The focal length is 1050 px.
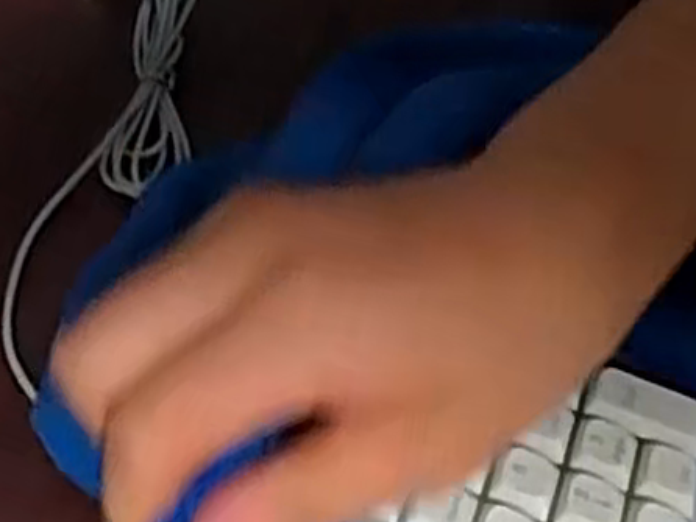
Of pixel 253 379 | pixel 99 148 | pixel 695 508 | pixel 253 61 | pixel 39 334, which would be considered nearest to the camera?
pixel 253 379

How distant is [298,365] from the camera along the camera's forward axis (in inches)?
7.70

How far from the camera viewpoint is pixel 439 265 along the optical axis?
0.208 m

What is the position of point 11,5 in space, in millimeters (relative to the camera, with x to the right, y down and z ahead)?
(-146, -111, 439)

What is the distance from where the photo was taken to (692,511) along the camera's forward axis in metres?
0.309

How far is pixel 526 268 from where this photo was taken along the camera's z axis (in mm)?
217

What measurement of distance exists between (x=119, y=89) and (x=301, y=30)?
170 millimetres

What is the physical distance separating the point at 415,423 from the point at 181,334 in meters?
0.047

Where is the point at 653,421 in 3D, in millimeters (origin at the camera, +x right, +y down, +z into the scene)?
(90, 47, 324)

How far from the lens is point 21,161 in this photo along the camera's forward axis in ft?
1.277

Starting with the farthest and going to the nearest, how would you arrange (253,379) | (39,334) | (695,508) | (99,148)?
(99,148)
(39,334)
(695,508)
(253,379)

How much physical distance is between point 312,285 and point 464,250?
34 millimetres

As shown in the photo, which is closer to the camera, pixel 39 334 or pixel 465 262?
pixel 465 262

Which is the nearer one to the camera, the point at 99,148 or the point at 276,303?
the point at 276,303

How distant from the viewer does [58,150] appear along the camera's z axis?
393 mm

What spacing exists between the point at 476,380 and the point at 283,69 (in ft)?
1.269

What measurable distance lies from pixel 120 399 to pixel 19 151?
222 mm

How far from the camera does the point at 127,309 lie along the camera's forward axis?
0.207 metres

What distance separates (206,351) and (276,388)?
0.015 metres

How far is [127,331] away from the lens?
20.2cm

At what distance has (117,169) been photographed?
38.5 centimetres

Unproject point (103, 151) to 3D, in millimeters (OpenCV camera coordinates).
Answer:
(-93, -41, 393)

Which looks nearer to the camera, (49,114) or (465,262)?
(465,262)
